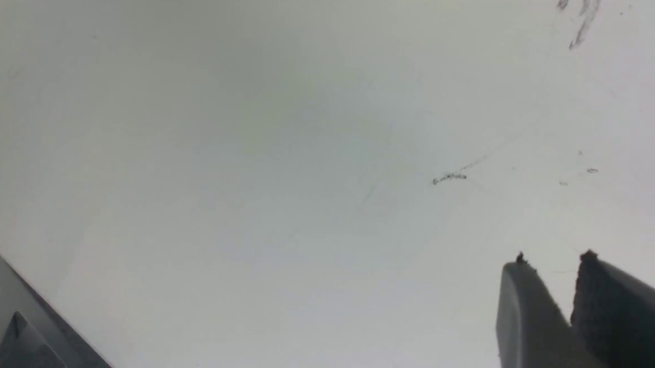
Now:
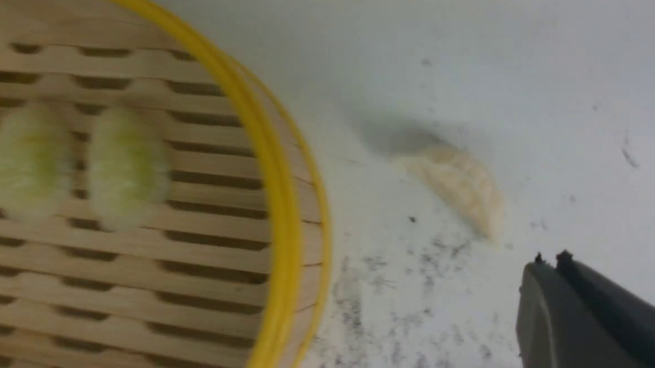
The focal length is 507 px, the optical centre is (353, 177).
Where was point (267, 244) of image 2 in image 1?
out of view
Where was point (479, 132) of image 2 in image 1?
out of view
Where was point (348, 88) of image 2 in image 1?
out of view
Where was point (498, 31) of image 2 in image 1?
out of view
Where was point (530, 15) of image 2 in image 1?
out of view
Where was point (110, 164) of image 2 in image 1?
out of view
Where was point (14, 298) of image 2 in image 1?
out of view
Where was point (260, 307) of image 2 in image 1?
out of view
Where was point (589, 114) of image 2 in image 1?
out of view
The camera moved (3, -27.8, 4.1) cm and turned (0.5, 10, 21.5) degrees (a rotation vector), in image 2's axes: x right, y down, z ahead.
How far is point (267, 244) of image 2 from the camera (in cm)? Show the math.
Match in image 1: out of view, so can't triangulate
Depth by eye: about 22.7 cm
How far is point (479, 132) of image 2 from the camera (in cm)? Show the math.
Match in image 1: out of view, so can't triangulate
Depth by eye: about 24.2 cm
